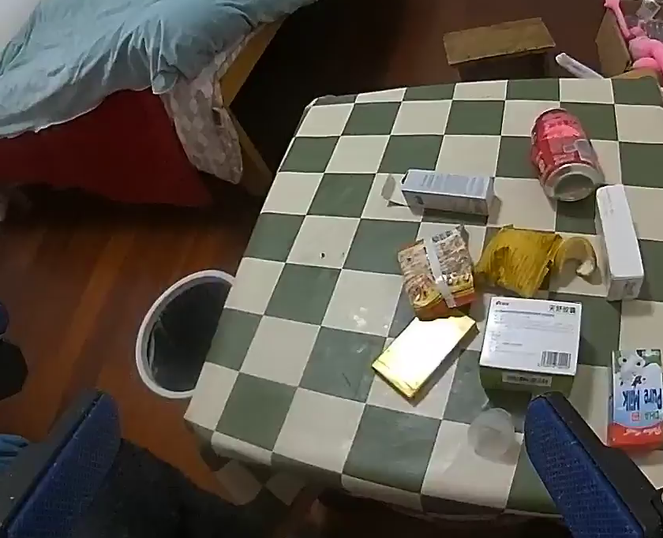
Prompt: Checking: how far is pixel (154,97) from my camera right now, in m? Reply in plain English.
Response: Seen from the camera, pixel (154,97) lies at a depth of 1.07 metres.

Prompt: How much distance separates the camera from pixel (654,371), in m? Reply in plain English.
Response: The distance between the lens and pixel (654,371) is 0.35 metres.

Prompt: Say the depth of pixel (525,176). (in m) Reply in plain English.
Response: Pixel (525,176) appears at a camera distance of 0.56 metres.

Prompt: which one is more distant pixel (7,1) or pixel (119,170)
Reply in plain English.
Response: Of pixel (7,1) and pixel (119,170), the more distant from the viewpoint is pixel (7,1).

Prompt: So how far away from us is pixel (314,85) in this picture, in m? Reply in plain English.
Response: The distance from the camera to pixel (314,85) is 1.60 metres.

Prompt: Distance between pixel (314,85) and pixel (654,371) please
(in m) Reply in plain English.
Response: Measured in 3D, the distance from pixel (314,85) to pixel (654,371) is 1.48 metres.

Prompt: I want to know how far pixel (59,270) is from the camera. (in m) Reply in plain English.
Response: The camera sees pixel (59,270) at a depth of 1.56 metres.

